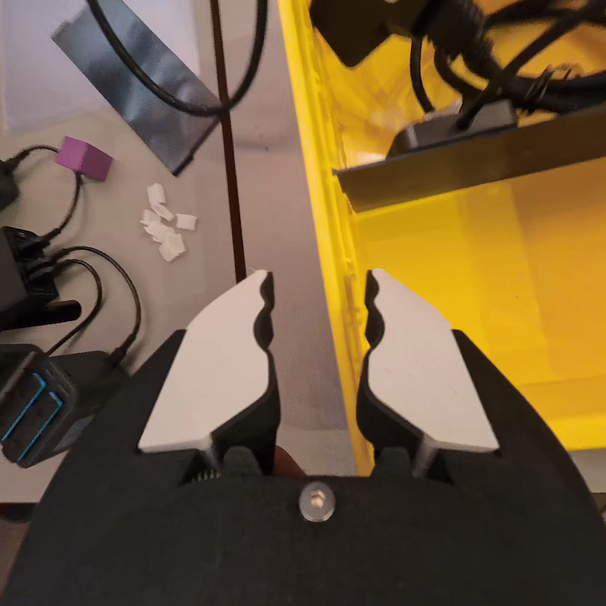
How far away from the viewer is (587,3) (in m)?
0.09

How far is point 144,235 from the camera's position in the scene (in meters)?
0.27

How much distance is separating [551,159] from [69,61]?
418mm

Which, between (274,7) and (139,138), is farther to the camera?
(139,138)

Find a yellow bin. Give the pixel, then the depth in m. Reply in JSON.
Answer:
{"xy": [501, 287], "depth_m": 0.187}

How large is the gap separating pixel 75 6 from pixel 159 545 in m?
0.45

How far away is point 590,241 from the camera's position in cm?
17.5

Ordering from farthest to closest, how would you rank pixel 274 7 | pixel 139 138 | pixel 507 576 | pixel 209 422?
1. pixel 139 138
2. pixel 274 7
3. pixel 209 422
4. pixel 507 576

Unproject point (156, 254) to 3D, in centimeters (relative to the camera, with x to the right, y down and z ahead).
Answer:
(-12.7, -4.4, 26.5)

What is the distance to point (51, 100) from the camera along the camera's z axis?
0.30m

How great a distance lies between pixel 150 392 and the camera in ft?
0.24

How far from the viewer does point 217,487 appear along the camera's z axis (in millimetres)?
52

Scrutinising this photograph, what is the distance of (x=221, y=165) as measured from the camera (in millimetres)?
254

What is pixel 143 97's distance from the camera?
0.887ft

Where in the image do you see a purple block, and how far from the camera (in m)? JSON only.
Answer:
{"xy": [84, 158], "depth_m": 0.257}

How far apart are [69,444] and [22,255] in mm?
171

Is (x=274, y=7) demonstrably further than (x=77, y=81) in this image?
No

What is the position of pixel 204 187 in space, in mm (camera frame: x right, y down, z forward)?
(-83, -100, 257)

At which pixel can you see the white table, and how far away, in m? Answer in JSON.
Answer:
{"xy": [291, 211], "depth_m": 0.225}

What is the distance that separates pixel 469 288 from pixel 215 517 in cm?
19.5

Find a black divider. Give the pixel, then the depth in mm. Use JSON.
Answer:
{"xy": [501, 165], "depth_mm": 160}

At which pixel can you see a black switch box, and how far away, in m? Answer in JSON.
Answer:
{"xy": [371, 2], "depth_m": 0.141}
